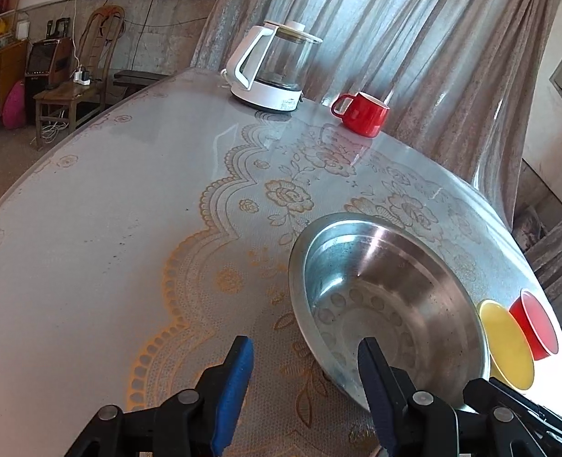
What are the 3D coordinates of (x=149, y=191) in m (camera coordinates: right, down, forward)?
(-0.122, -0.037, 0.241)

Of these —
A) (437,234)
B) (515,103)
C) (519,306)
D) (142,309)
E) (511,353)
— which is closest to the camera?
(142,309)

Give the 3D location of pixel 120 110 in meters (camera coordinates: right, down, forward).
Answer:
(-0.238, -0.183, 0.343)

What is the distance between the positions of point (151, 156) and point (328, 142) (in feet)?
1.001

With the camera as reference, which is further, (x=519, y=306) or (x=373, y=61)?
(x=373, y=61)

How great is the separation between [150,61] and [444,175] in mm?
1893

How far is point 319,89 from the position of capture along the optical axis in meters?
1.550

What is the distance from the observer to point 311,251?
0.178 meters

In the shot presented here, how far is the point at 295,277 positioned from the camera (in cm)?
15.2

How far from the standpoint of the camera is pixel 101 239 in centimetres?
18.5

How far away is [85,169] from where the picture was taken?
23.3 centimetres

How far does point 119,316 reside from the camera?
0.492ft

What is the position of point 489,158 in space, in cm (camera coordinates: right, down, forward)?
(134.1, -52.2, 143.7)

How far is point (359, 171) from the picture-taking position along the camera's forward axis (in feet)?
1.413

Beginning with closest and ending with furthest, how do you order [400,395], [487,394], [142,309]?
1. [400,395]
2. [487,394]
3. [142,309]

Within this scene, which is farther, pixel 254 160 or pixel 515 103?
pixel 515 103

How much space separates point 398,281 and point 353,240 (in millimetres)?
59

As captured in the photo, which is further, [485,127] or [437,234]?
[485,127]

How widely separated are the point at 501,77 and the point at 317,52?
3.755 feet

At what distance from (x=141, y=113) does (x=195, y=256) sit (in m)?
0.279

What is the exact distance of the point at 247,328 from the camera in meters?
0.176

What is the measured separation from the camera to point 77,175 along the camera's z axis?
0.733 ft

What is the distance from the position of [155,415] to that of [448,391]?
0.190 m
